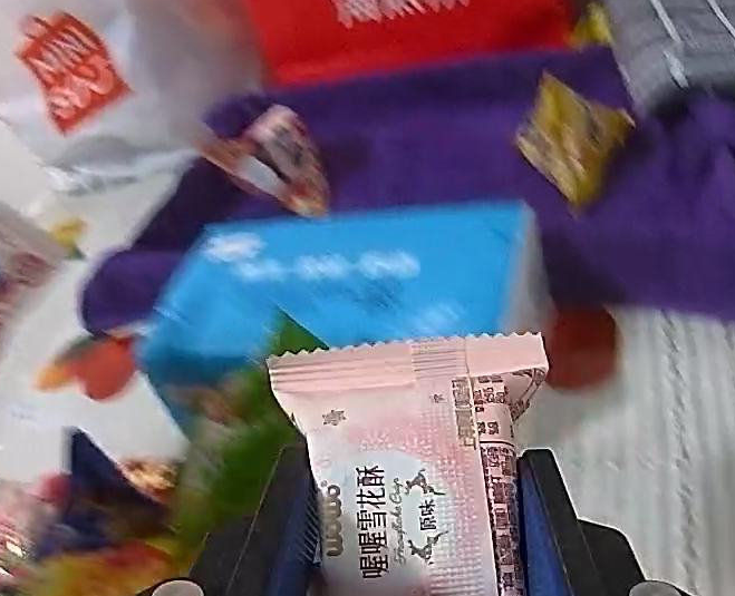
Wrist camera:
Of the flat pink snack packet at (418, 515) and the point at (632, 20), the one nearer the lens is the flat pink snack packet at (418, 515).
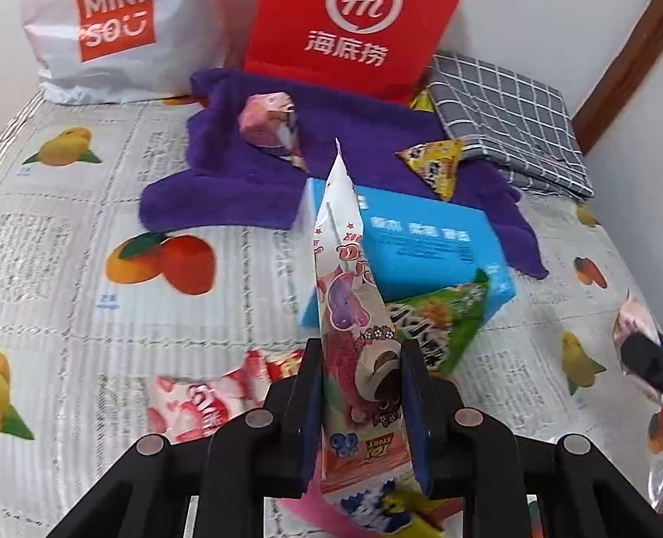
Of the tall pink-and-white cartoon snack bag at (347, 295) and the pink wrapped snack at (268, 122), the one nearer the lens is the tall pink-and-white cartoon snack bag.
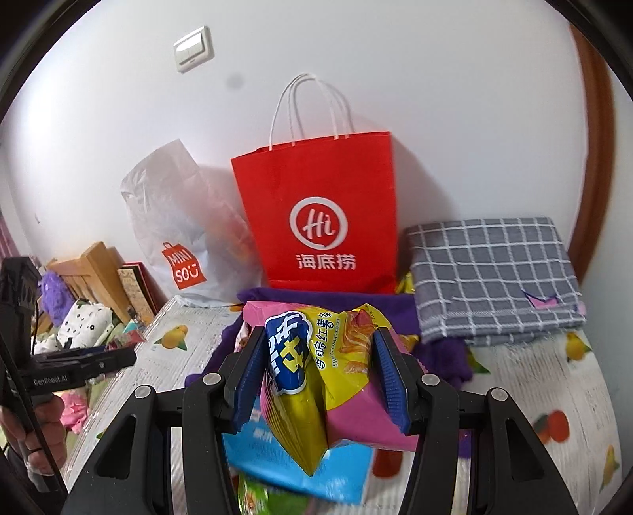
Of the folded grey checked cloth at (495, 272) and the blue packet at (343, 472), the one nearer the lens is the blue packet.
